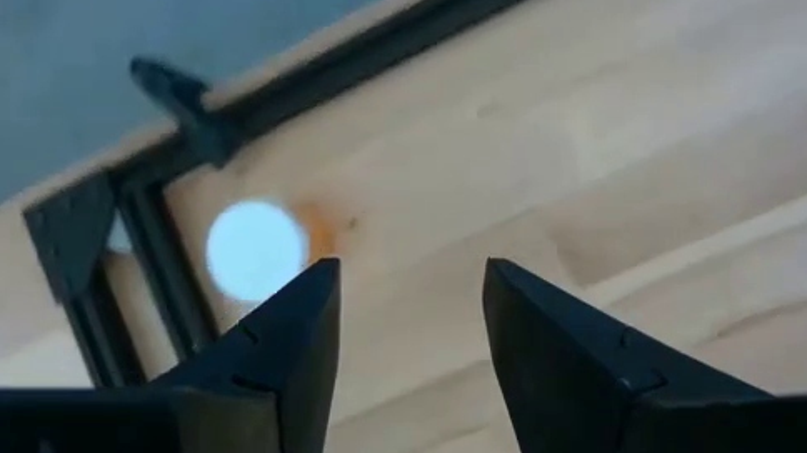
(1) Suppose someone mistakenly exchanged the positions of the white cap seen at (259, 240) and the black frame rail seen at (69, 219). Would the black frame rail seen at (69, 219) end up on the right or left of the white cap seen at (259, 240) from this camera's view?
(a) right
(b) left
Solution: a
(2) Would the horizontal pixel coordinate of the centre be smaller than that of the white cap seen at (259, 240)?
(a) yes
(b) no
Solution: b
